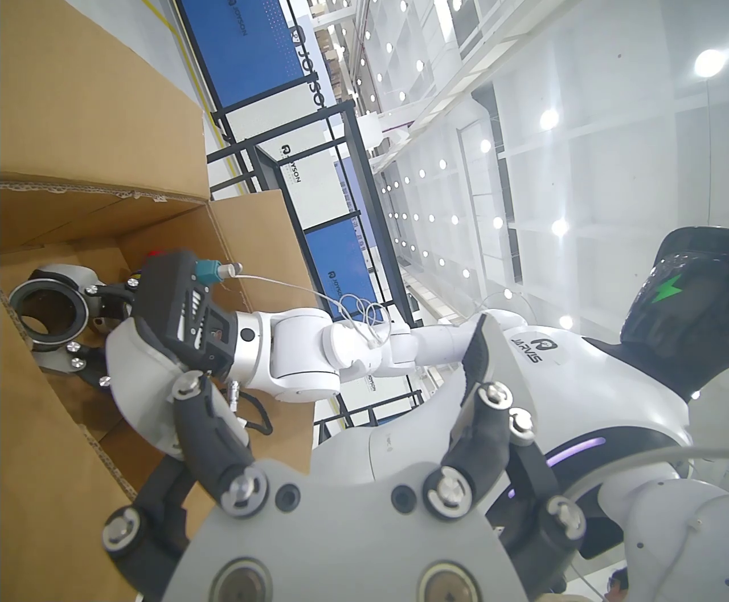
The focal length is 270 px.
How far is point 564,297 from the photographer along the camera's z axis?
4762 mm

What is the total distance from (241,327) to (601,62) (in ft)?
17.895

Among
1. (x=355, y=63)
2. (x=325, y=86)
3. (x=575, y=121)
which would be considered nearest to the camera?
(x=325, y=86)

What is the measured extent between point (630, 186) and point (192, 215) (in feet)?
17.185

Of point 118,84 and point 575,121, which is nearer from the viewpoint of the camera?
point 118,84

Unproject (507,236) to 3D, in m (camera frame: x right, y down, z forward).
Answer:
(3.235, -1.408, 5.473)

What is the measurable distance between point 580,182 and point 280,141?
4387mm

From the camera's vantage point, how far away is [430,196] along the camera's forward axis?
22.621 ft

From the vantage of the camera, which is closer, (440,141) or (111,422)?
(111,422)

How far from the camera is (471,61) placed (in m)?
4.087

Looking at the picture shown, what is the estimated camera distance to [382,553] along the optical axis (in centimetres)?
4.8

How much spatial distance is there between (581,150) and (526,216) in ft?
4.355

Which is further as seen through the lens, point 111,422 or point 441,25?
point 441,25

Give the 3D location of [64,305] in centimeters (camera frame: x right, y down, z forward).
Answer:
(-22.3, -0.1, 19.9)

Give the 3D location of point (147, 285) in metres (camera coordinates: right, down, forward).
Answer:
(-0.121, -0.012, 0.160)

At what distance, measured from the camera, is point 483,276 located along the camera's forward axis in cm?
623.5

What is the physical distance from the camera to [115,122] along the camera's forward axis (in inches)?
8.13

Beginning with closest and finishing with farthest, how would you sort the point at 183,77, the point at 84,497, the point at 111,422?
the point at 84,497, the point at 111,422, the point at 183,77

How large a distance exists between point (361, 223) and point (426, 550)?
9.830 ft

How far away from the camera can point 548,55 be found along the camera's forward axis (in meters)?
3.596

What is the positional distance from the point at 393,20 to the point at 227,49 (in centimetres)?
491.7

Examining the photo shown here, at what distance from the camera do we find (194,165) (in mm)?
341

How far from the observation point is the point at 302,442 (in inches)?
13.62
